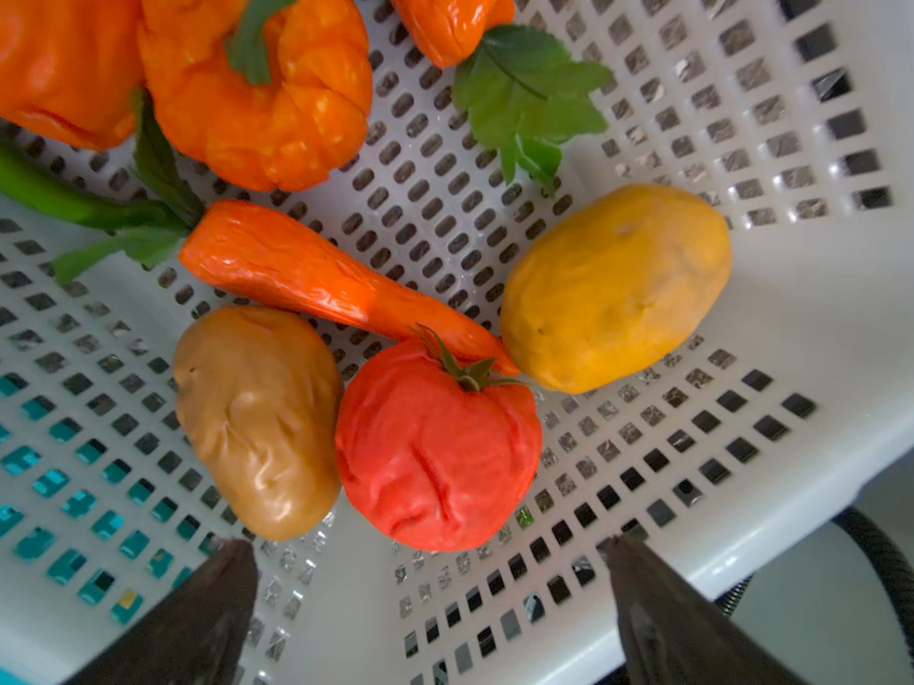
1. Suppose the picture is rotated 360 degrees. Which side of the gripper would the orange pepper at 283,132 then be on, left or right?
left
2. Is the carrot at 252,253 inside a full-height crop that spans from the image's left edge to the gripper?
yes
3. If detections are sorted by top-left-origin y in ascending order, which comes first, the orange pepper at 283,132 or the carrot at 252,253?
the orange pepper
